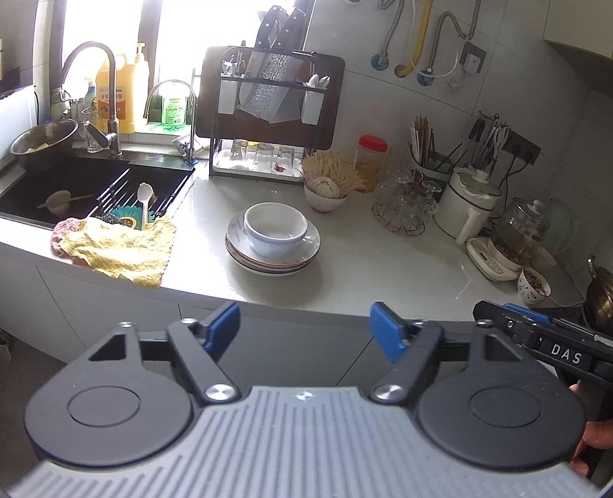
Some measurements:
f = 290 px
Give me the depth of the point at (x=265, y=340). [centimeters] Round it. It's about 56 cm away.
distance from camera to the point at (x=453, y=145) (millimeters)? About 888 mm from the camera.
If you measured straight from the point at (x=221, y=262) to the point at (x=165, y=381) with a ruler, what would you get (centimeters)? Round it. It comes to 50 cm.
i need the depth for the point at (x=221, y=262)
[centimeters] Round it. 54 cm, roughly.
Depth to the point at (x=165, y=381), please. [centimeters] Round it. The depth is 6 cm.
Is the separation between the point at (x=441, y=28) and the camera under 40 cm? no
